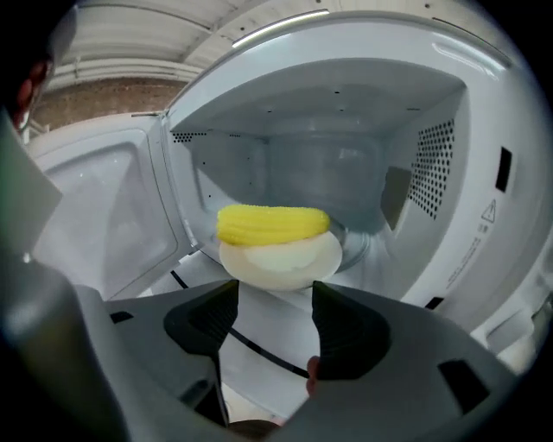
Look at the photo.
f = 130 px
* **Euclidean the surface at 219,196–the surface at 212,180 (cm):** 3
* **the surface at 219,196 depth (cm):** 24
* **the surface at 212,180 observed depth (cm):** 22
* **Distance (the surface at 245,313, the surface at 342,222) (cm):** 23
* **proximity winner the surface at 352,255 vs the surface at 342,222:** surface at 352,255
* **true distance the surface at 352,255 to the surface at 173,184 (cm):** 29
